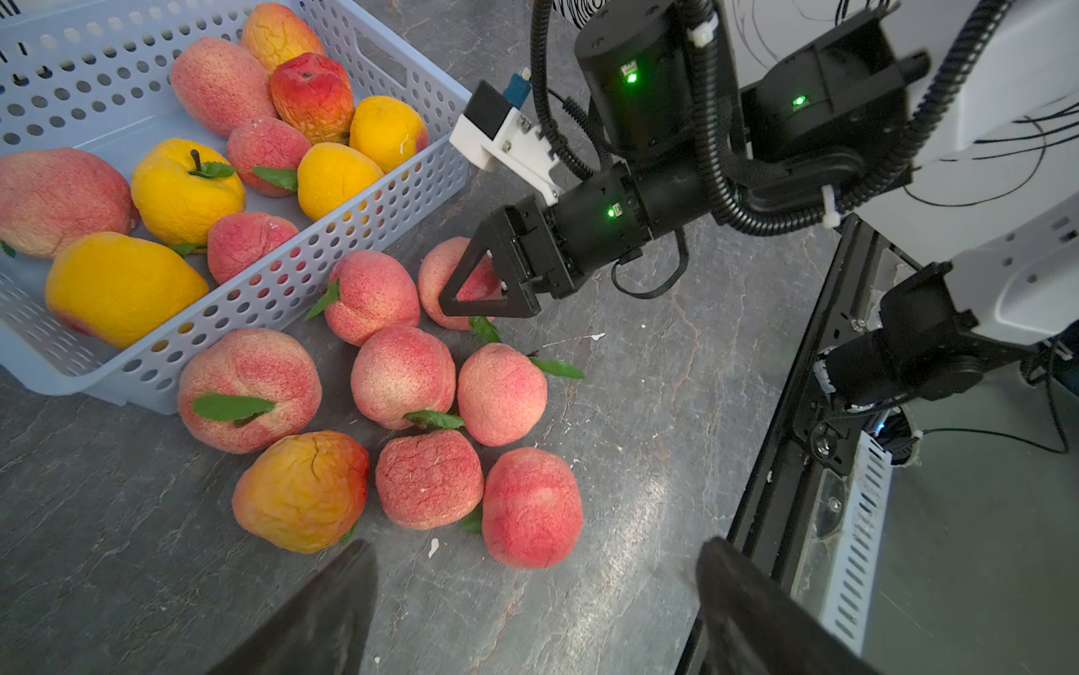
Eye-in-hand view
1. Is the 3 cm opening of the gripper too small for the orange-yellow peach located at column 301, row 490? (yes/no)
yes
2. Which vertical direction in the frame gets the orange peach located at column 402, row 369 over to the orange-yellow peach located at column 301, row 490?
down
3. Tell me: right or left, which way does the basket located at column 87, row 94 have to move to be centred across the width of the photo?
right
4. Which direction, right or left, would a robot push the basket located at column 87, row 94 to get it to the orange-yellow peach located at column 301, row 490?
right
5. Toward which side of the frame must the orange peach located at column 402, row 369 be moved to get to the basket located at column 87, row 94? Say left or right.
left
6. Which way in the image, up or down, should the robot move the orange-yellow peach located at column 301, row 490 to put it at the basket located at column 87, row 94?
up
